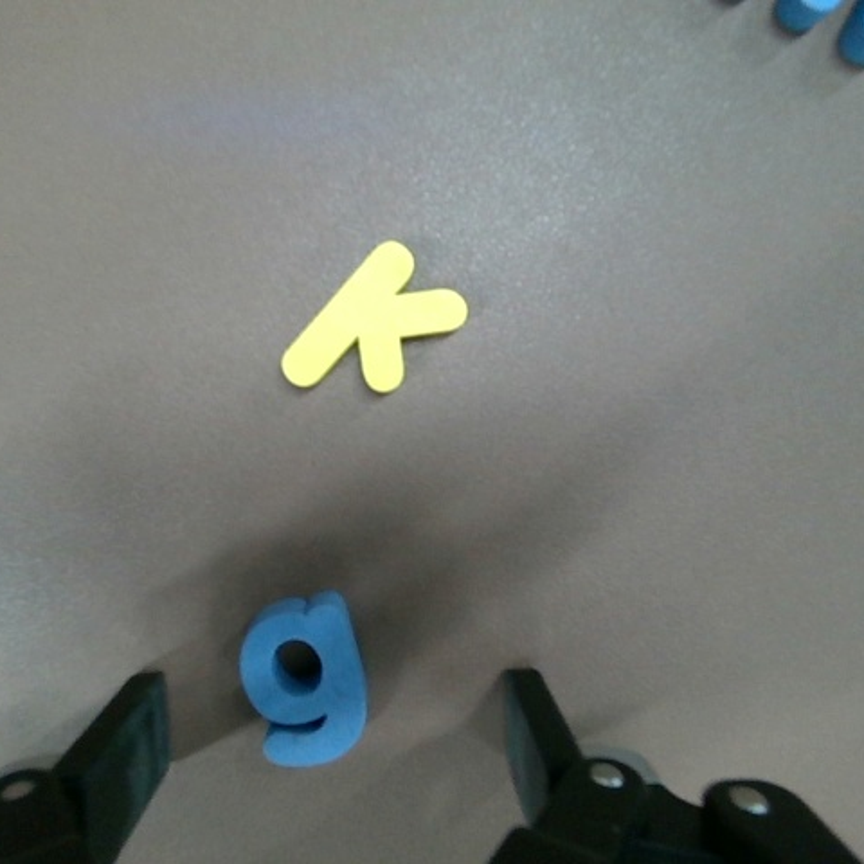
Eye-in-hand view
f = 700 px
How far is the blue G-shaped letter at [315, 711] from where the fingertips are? Approx. 2.4 centimeters.
